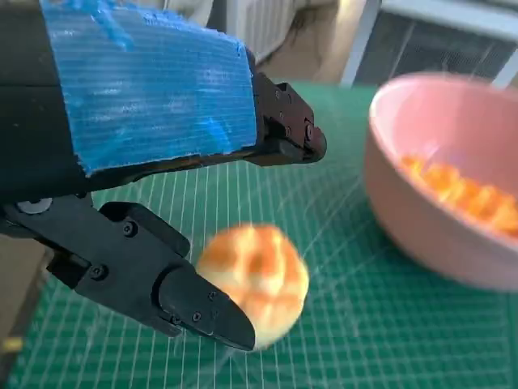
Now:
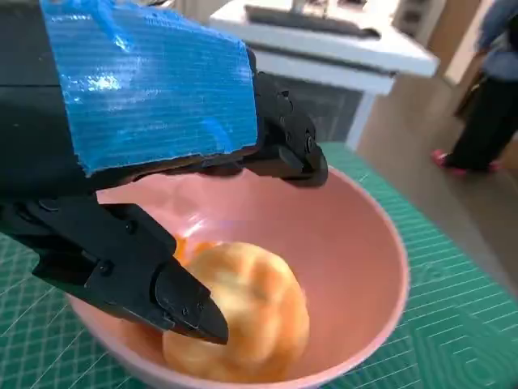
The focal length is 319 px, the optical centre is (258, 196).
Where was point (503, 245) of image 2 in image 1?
out of view
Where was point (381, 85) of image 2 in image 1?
out of view
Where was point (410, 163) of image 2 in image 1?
out of view
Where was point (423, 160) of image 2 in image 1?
out of view
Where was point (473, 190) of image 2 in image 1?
out of view
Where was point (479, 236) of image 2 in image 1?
out of view
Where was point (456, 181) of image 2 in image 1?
out of view
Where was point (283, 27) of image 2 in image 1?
out of view
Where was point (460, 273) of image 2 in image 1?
out of view
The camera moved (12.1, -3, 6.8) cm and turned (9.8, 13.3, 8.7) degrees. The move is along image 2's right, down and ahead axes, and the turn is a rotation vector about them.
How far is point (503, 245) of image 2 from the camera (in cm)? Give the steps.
In image 1: out of view, so can't triangulate
Estimated depth ≈ 164.4 cm
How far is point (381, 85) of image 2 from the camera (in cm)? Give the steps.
In image 1: out of view, so can't triangulate
Estimated depth ≈ 110.4 cm
